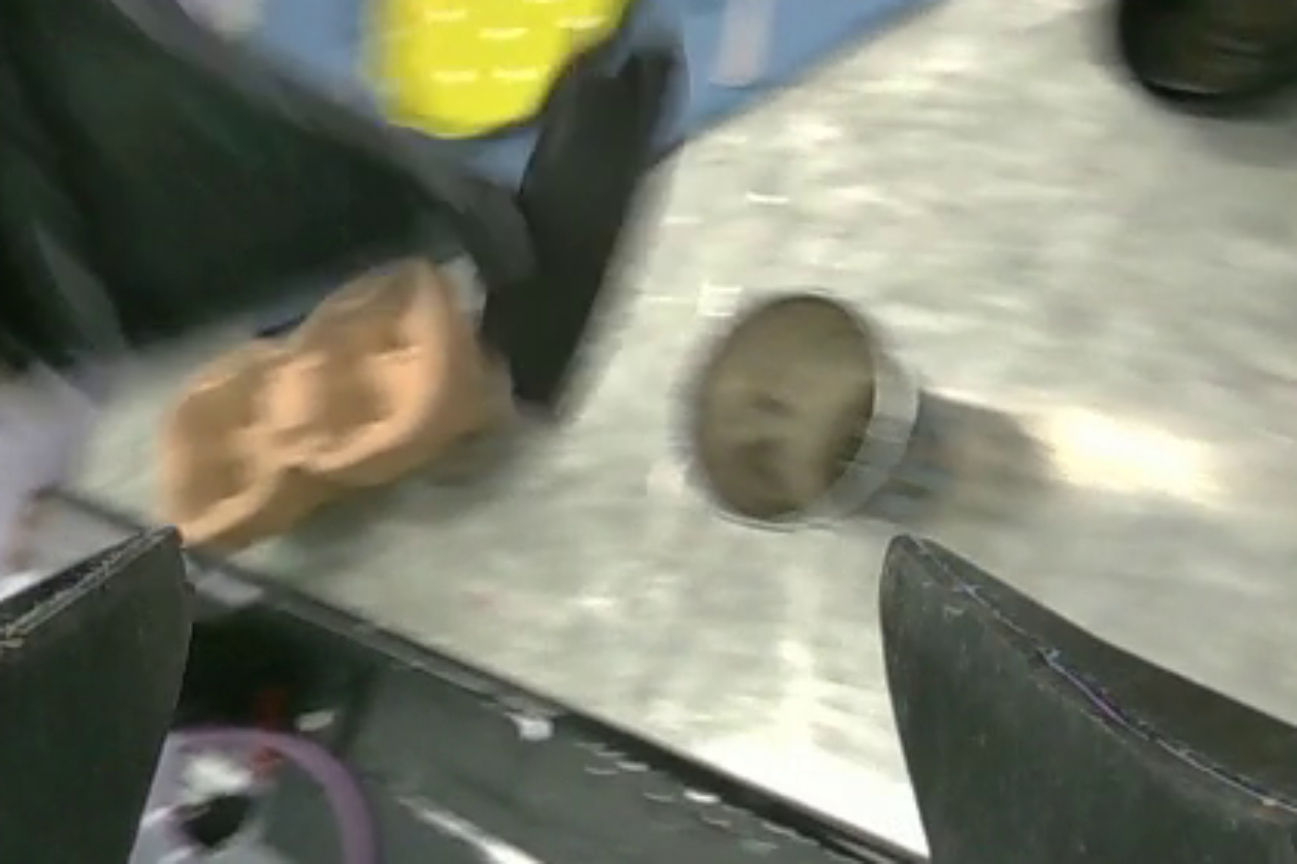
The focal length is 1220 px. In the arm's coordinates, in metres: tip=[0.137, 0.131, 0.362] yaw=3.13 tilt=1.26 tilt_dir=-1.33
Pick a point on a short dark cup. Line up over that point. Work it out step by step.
Short dark cup: at (1239, 4)
Where the gripper would land: (1199, 714)
Gap right in the image ≈ 0.054 m
Gap up in the image ≈ 0.247 m
Image right, in the arm's axes = (cos(yaw), sin(yaw)) = (cos(3.13), sin(3.13)) = (-1.000, 0.012)
Image up, in the arm's axes = (-sin(yaw), cos(yaw)) = (-0.012, -1.000)
Move = gap right × image right + gap up × image up = 0.054 × (-1.000, 0.012) + 0.247 × (-0.012, -1.000) = (-0.057, -0.246) m
Target = tip + move = (0.137, 0.131) + (-0.057, -0.246) = (0.080, -0.115) m
Distance to move = √((-0.057)² + (-0.246)²) = 0.253 m
Lined up before the move (within 0.02 m)? 0.253 ≥ 0.02, so no
